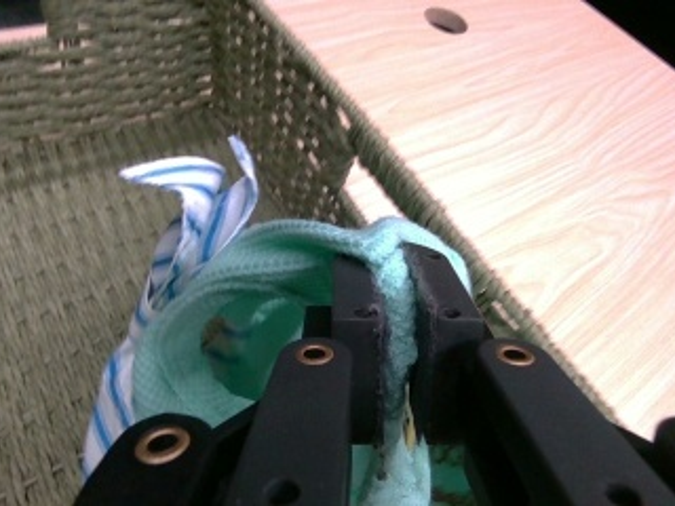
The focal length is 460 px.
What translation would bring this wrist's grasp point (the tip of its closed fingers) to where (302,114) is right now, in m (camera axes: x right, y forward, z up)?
(-0.029, 0.113, 0.076)

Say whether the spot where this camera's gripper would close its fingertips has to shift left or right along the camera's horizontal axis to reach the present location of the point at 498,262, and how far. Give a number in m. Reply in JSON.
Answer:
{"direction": "right", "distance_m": 0.102}

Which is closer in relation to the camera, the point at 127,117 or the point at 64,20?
the point at 64,20

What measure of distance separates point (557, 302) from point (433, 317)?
0.272m

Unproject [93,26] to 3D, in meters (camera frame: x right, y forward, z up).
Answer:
(-0.132, 0.249, 0.123)

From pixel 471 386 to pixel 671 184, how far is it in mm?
458

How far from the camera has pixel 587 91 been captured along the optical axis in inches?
18.57

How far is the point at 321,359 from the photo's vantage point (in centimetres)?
7.0

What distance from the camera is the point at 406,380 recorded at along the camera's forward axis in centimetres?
9.0

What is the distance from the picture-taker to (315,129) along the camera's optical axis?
221 millimetres

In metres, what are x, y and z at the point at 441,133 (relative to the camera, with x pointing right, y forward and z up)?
(0.087, 0.381, 0.100)

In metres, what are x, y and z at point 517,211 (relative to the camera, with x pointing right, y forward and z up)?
(0.139, 0.351, 0.032)

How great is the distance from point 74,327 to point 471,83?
0.383 meters

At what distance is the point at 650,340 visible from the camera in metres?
0.313

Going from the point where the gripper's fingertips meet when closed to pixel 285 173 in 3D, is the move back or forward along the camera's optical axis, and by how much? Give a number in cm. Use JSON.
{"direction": "forward", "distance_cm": 16.1}

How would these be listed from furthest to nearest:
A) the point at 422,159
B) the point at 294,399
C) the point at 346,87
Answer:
the point at 346,87 → the point at 422,159 → the point at 294,399

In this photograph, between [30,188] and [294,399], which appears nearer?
[294,399]

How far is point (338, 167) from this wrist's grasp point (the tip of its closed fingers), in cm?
11.5

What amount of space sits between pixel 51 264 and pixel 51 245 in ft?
0.040

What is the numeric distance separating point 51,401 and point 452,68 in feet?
1.356

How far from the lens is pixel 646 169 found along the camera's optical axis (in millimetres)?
420

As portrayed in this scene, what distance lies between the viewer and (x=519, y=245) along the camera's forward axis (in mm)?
332

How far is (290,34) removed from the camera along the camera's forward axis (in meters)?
0.211

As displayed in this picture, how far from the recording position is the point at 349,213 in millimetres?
231

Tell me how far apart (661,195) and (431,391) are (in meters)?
0.433

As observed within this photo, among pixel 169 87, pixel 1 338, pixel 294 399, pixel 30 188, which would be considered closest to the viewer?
pixel 294 399

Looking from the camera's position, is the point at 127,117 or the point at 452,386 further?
the point at 127,117
